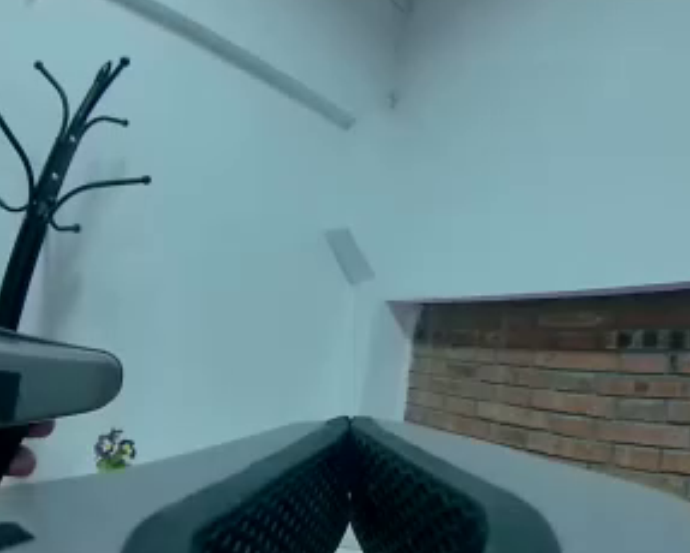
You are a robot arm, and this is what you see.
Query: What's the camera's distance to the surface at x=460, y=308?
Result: Its depth is about 49.1 inches.
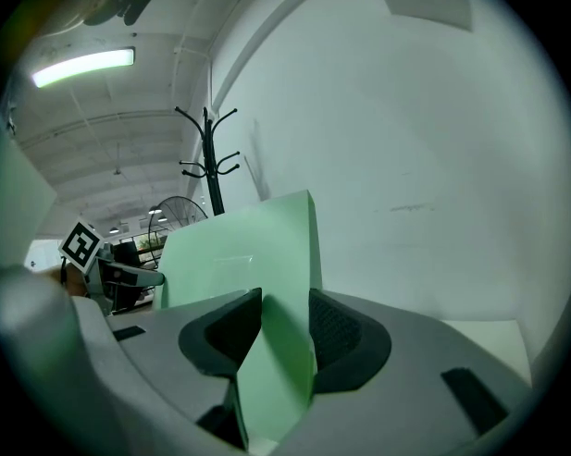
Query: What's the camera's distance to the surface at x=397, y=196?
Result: Its depth is about 11.2 inches.
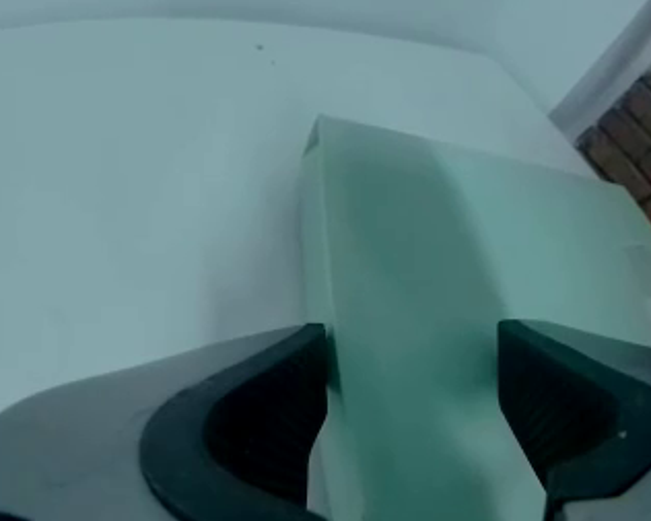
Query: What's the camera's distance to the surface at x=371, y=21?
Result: Its depth is about 10.2 inches.
